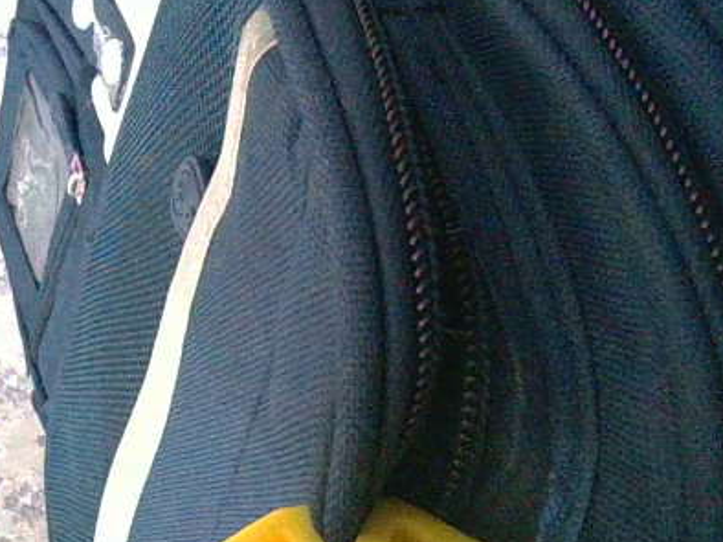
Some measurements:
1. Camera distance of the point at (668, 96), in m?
0.089 meters.
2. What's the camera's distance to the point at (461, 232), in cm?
9.7 centimeters.
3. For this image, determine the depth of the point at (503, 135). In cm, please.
10.0 centimeters.
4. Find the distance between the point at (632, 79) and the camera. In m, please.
0.090 meters.
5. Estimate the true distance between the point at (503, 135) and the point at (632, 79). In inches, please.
0.7 inches.
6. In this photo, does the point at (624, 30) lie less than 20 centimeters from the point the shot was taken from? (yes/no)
Yes.
